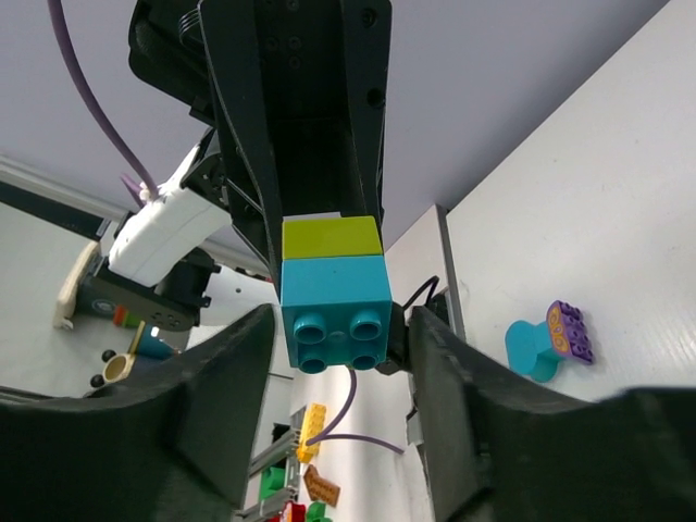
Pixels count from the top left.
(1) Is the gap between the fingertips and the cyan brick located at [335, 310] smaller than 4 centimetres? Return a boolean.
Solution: True
